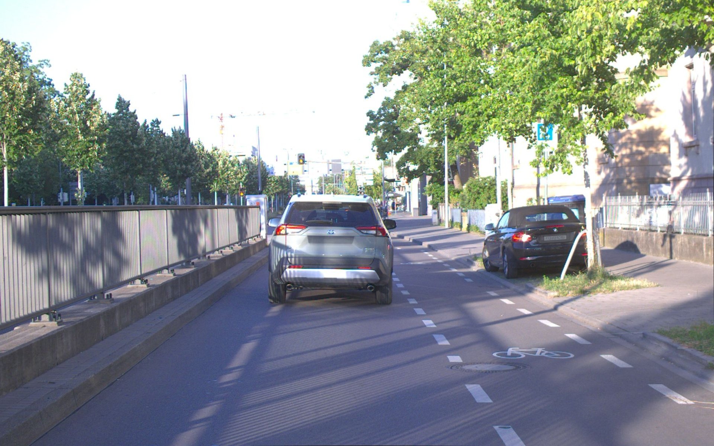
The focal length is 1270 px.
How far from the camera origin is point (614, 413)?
925 centimetres

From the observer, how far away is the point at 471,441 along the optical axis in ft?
27.1

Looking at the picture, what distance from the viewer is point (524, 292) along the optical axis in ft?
71.9

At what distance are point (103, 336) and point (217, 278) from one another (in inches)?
389

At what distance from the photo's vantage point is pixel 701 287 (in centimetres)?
1962

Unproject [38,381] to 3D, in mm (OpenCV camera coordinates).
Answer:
(-2349, 1202, 9473)

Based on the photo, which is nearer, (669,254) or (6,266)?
(6,266)

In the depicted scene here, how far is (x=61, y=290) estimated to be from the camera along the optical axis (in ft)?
36.2

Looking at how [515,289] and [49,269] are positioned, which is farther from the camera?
[515,289]

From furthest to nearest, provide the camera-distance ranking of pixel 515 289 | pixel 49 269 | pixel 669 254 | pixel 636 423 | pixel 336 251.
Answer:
pixel 669 254
pixel 515 289
pixel 336 251
pixel 49 269
pixel 636 423

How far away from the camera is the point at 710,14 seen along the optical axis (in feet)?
39.1

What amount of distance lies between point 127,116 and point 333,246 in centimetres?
4092

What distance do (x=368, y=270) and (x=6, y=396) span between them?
945cm

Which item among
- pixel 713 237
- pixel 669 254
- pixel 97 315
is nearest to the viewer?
pixel 97 315

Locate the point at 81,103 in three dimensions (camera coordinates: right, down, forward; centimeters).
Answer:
(-1015, -427, 4746)

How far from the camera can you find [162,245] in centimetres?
1703

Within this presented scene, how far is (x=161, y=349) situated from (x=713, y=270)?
1325 centimetres

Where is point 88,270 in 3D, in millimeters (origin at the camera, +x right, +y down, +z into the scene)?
(-2559, 493, 12259)

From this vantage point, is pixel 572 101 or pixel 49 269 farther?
pixel 572 101

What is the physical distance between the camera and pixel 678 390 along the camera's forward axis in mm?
10493

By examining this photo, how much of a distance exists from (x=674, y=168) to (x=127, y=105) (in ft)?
84.9

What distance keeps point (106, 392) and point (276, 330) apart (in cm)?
509

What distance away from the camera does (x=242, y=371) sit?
11.3 m
